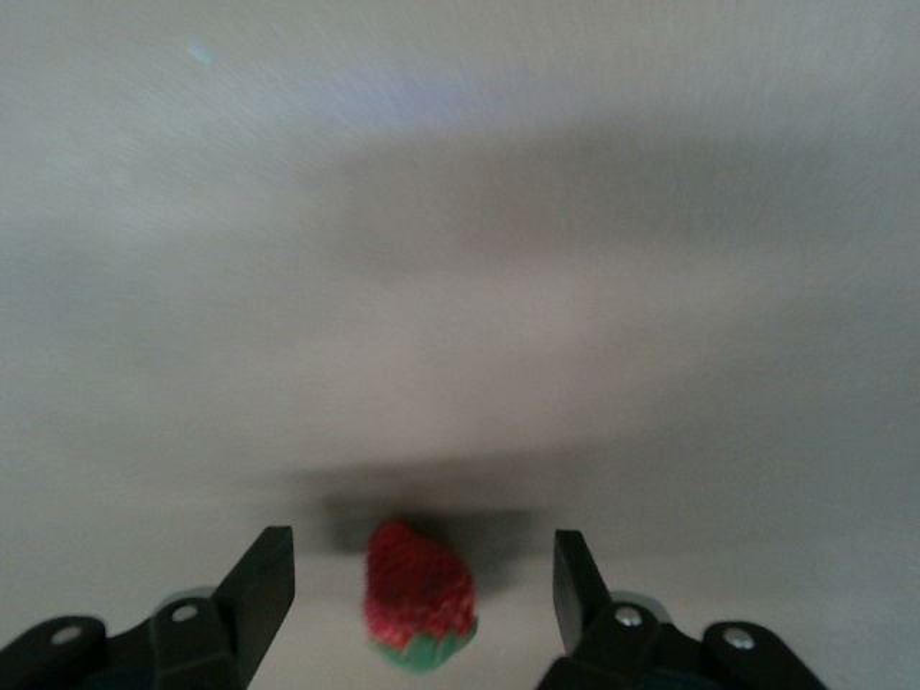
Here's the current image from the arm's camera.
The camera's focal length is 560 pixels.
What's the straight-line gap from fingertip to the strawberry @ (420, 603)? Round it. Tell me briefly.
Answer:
Measured from the fingertips, the strawberry @ (420, 603) is 2cm away.
